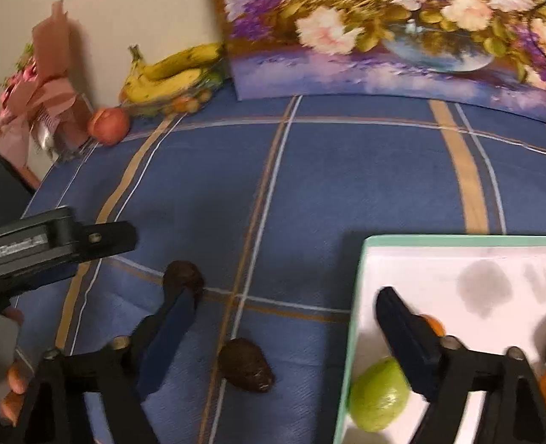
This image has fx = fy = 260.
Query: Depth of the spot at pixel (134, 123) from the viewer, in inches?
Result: It's 17.7 in away.
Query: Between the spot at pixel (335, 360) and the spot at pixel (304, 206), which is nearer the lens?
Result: The spot at pixel (335, 360) sits closer.
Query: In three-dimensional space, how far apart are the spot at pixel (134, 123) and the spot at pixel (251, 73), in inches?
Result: 10.6 in
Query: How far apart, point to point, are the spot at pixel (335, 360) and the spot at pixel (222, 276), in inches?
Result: Just about 4.7 in.
